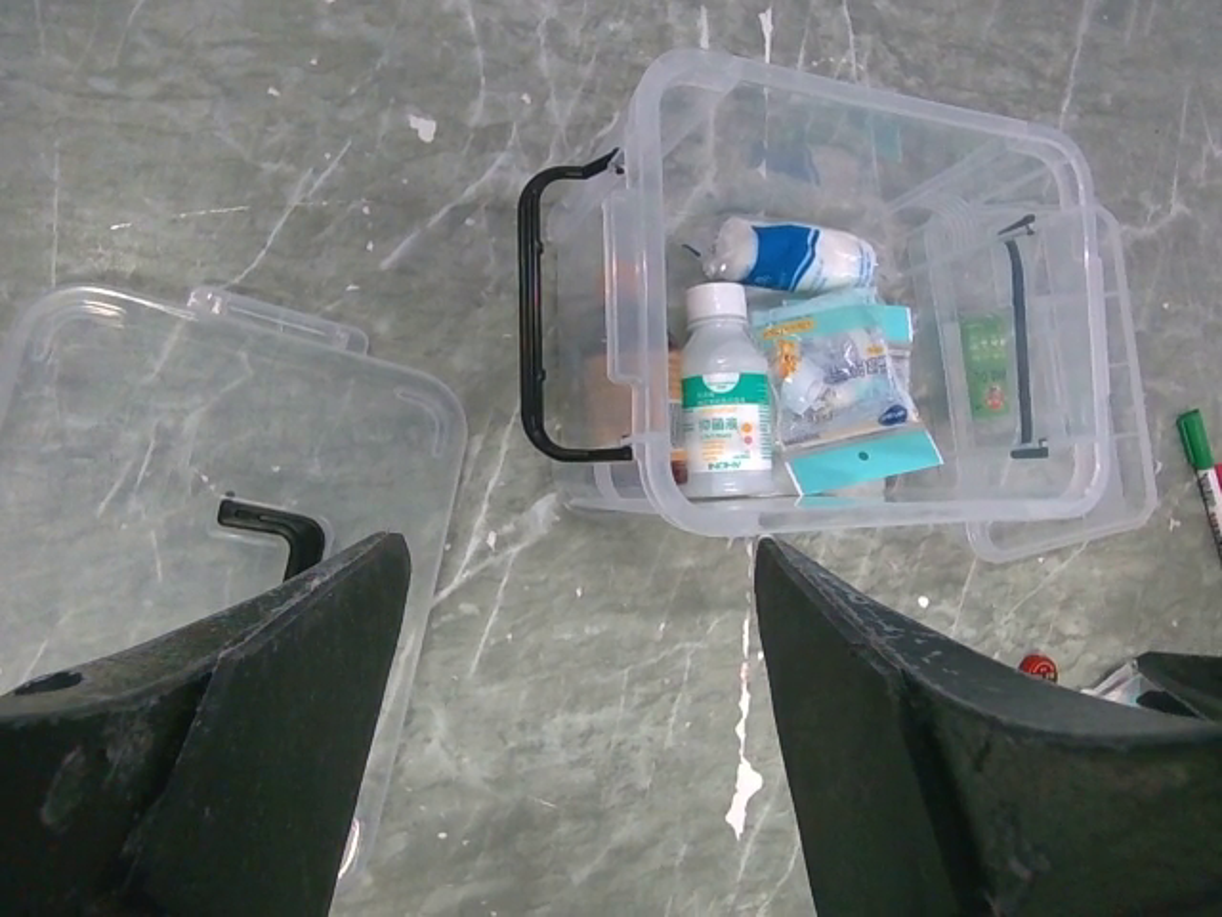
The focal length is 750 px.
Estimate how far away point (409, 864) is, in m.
0.319
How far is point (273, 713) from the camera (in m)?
0.094
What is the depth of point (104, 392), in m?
0.287
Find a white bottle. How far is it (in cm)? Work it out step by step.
Location: (728, 402)
Edge pixels: (682, 391), (768, 389)
Size in the image = √((768 − 682)² + (391 − 389)²) = 86 px
Physical size ≈ 3.9 cm
Distance from the camera = focal length × physical size / size in the image = 750 × 3.9 / 86 = 34.0 cm
